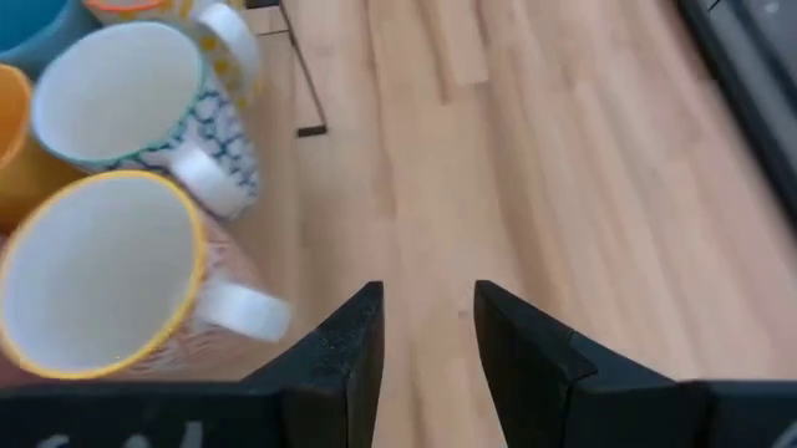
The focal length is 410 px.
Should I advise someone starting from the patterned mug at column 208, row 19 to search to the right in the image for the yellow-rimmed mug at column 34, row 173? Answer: no
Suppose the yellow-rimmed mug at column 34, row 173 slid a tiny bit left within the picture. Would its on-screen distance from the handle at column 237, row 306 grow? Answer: yes
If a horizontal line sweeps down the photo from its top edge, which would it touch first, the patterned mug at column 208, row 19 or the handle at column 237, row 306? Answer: the patterned mug
